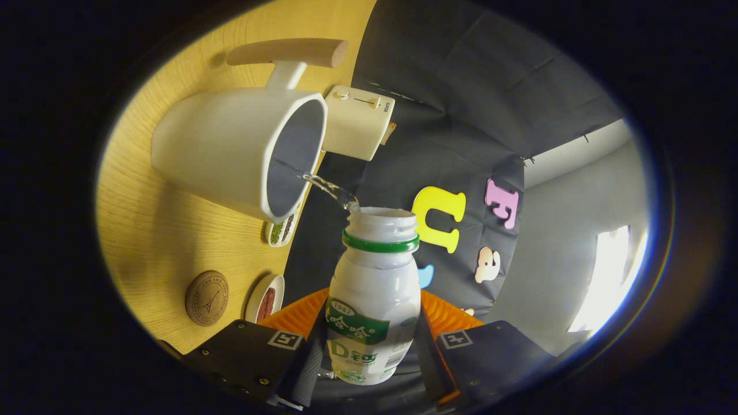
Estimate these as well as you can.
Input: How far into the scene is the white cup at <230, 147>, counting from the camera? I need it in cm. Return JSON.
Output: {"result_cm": 5.2}
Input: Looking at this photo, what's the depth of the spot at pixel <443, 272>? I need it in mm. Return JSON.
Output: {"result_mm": 827}
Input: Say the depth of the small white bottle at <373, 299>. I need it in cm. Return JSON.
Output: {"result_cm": 8.4}
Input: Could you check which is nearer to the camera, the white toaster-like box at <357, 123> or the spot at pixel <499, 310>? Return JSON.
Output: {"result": "white toaster-like box at <357, 123>"}
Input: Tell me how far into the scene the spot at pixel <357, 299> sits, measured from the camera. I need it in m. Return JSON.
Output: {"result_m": 0.085}
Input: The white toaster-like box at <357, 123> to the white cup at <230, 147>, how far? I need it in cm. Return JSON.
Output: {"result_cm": 37.5}
